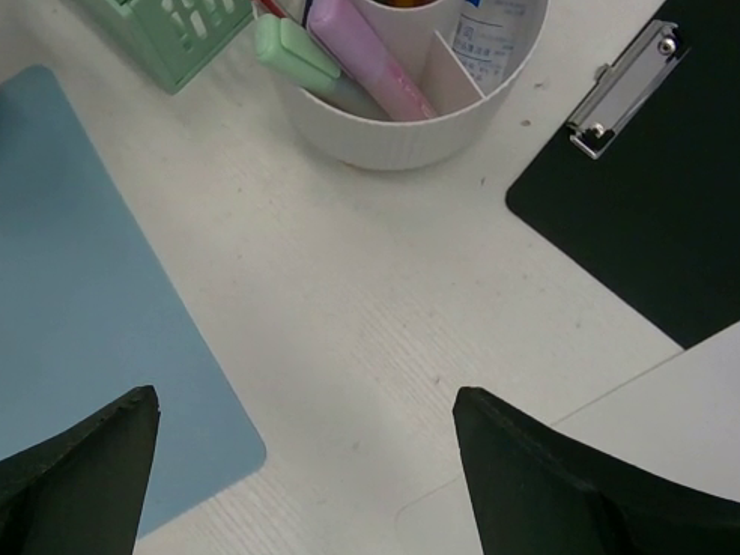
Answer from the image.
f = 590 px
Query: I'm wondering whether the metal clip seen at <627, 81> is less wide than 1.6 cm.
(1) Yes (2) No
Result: 2
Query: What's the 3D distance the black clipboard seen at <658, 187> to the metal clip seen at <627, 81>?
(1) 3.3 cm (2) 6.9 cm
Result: 2
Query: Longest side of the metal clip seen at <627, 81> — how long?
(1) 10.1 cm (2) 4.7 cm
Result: 1
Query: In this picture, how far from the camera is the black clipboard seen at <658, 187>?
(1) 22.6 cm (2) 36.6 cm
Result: 2
